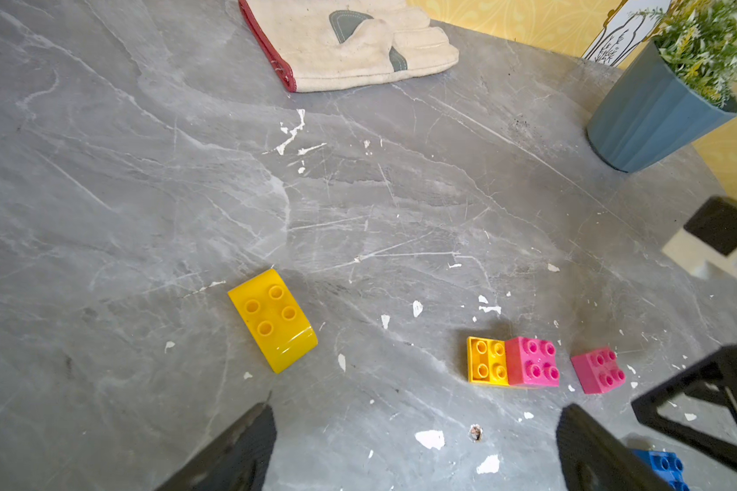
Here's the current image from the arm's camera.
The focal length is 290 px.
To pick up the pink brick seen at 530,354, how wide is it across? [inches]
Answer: 1.4in
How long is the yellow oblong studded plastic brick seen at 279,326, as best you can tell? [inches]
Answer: 2.4in
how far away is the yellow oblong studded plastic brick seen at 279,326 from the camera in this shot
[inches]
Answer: 7.5in
